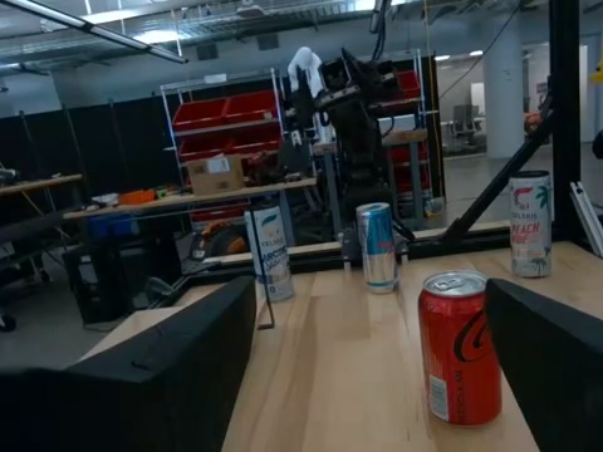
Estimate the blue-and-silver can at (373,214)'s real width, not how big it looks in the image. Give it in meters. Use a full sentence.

The breadth of the blue-and-silver can at (373,214) is about 0.048 meters.

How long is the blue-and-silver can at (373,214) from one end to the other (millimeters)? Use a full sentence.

The true length of the blue-and-silver can at (373,214), not its pixel size, is 140 millimeters.

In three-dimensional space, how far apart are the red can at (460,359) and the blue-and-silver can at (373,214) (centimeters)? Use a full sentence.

The direct distance between the red can at (460,359) and the blue-and-silver can at (373,214) works out to 31.5 centimeters.

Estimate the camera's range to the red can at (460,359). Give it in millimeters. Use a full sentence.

From where the picture was taken, the red can at (460,359) is about 318 millimeters away.

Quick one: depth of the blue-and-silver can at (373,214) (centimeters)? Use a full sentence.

In this image, the depth of the blue-and-silver can at (373,214) is roughly 60.3 centimeters.

